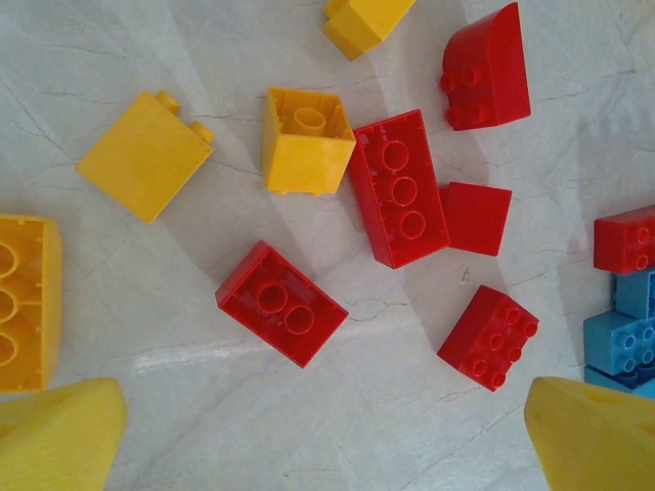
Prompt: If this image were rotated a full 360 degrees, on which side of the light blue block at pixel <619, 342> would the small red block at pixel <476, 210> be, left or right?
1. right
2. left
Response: 2

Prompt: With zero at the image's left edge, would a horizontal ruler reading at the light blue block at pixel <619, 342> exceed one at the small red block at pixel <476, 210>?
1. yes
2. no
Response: 1

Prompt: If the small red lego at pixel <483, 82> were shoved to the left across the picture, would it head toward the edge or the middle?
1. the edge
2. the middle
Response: 2

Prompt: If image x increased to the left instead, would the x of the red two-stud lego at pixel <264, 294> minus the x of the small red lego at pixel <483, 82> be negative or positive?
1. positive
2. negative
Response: 1

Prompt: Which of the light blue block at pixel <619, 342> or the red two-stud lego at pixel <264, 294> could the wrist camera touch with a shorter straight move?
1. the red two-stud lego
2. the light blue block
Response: 1

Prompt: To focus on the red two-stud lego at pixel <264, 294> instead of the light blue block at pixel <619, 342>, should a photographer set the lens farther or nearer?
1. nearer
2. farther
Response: 1

